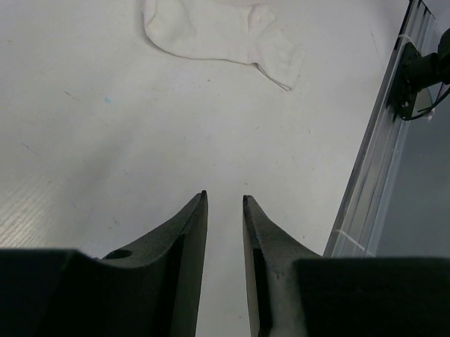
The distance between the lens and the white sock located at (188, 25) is 0.368 m.
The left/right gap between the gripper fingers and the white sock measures 0.059 m left.
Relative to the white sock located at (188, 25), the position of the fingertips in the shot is lower.
